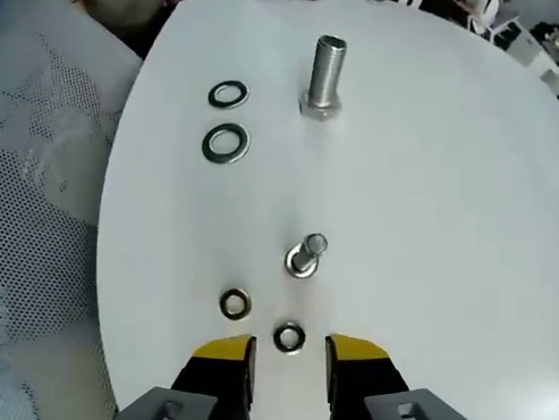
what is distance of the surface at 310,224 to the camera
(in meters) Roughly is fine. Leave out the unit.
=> 0.15
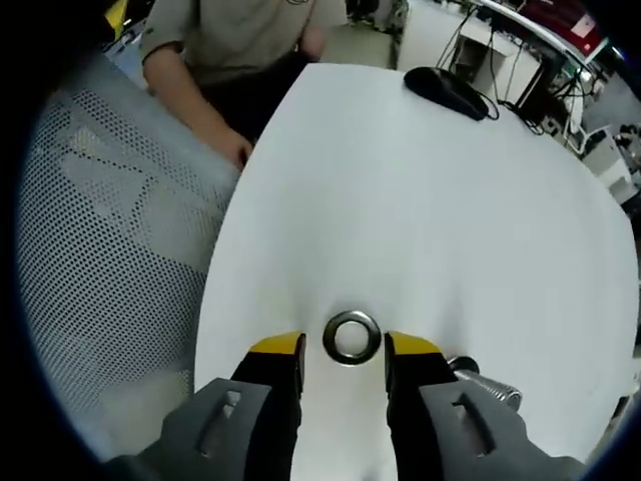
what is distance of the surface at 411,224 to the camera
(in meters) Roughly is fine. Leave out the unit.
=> 0.15
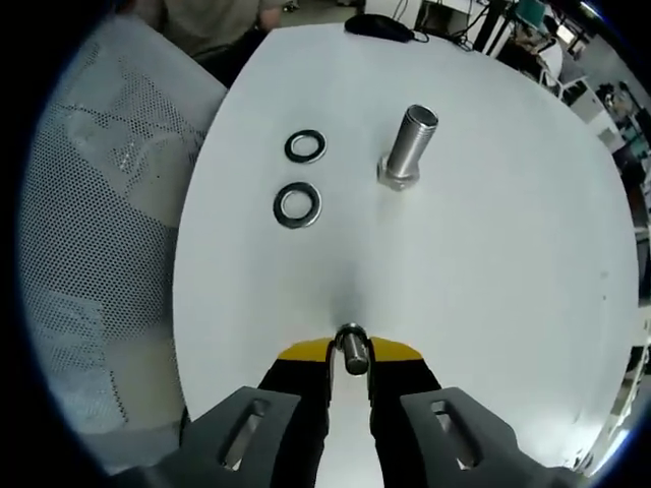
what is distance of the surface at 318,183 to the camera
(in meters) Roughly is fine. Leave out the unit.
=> 0.16
